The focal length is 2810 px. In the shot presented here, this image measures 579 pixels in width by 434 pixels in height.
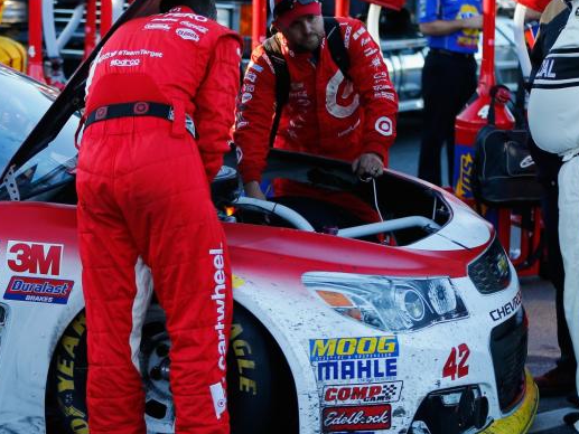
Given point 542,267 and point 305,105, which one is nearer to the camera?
point 305,105

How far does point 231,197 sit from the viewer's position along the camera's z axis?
411 inches

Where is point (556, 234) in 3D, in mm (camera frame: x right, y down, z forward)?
(1056, 69, 11173)

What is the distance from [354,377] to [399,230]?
2.01 meters

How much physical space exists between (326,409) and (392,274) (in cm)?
52

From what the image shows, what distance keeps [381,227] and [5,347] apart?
5.81 feet

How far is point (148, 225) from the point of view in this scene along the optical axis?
8775 millimetres

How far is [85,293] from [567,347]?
10.3ft

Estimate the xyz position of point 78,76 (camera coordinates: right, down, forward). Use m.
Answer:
(-0.73, -0.49, 9.74)

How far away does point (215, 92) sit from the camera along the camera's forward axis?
9140 millimetres

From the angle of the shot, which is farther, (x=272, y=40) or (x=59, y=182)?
(x=272, y=40)

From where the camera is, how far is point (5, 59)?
1838 cm

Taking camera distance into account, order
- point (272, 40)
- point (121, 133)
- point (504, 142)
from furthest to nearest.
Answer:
point (504, 142) > point (272, 40) > point (121, 133)

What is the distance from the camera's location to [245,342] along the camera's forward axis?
29.6ft

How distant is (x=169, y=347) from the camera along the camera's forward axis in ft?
30.3

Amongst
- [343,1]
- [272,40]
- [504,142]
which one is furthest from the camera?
[343,1]

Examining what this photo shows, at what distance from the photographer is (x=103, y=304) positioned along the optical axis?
8.87 m

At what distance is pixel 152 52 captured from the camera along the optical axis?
9.07m

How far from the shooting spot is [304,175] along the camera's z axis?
1227 cm

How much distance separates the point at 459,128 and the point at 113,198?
7.46 meters

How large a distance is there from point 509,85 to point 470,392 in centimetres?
1782

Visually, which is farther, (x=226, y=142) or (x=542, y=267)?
(x=542, y=267)

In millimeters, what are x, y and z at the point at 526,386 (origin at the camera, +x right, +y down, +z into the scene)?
(860, 615, 10221)
